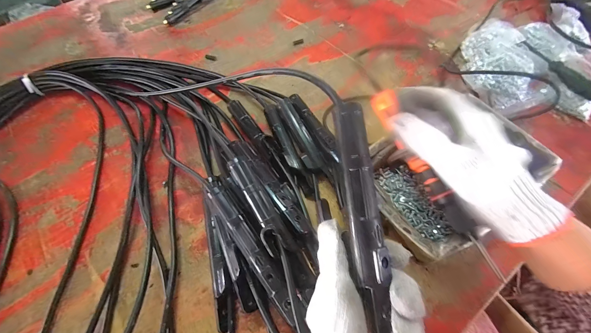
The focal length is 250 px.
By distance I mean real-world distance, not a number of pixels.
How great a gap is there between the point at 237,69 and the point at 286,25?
0.193 m

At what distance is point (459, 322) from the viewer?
32.3 cm

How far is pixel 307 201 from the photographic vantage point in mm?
411

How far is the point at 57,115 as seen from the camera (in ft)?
1.765

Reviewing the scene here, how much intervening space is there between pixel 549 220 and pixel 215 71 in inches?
23.54

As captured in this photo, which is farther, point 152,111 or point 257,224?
point 152,111

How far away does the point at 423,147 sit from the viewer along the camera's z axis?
21.3 cm

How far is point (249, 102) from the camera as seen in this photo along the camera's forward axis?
52.3 centimetres

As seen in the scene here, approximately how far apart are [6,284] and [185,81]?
1.473ft

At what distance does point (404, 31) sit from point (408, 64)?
0.124m

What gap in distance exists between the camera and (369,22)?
2.087 ft

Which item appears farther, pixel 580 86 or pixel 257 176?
pixel 580 86

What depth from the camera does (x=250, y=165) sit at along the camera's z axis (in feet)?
1.277

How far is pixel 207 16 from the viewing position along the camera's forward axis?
69.7 cm

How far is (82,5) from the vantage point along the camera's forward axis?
763 mm

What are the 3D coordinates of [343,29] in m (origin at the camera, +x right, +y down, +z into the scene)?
(0.121, -0.342, 0.627)

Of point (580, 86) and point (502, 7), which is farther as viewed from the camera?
point (502, 7)

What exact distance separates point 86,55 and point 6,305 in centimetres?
57.4

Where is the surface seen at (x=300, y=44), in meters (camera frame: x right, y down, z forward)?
(0.011, -0.298, 0.610)

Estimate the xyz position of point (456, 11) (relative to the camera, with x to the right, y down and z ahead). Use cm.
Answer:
(41.2, -39.6, 64.1)

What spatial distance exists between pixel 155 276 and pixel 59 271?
0.154 meters

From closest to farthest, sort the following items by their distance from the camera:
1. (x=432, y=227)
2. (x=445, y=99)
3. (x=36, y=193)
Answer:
(x=445, y=99) → (x=432, y=227) → (x=36, y=193)

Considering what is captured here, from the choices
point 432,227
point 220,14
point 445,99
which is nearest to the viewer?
point 445,99
